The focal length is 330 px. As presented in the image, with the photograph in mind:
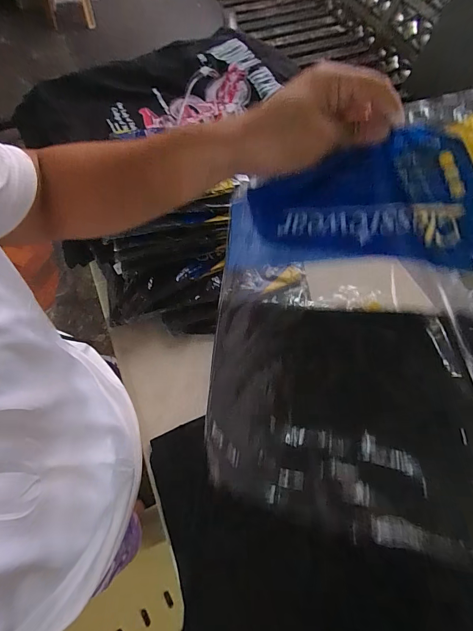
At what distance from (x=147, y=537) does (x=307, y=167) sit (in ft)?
2.725

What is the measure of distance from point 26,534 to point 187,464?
0.855 feet

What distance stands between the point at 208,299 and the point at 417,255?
0.369 m

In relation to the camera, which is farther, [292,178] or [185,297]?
[185,297]

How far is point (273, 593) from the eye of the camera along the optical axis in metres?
0.404

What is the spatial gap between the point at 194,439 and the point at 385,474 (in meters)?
0.315

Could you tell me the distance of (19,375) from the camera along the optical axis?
0.748ft

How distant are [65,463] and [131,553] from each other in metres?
0.418

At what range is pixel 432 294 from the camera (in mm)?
257

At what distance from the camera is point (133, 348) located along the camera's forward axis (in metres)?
0.593

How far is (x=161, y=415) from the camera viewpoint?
1.887ft

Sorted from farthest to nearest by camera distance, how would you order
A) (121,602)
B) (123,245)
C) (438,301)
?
1. (121,602)
2. (123,245)
3. (438,301)

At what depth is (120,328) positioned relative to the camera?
58.8 centimetres

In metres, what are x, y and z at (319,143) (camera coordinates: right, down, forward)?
(0.063, -0.134, 0.244)

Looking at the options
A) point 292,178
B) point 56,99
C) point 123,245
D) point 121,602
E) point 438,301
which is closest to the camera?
point 438,301

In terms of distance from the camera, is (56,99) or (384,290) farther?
(56,99)

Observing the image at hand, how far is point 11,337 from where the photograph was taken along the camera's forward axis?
0.717 ft

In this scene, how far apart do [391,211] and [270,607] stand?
16.58 inches

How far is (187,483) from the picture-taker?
18.62 inches

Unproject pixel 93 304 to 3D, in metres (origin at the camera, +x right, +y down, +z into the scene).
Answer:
(-0.667, -0.067, 1.485)

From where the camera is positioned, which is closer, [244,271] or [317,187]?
[317,187]

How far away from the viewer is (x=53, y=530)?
0.902 feet

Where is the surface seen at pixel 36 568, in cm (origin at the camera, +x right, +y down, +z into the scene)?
(-15.1, 18.4, 26.0)
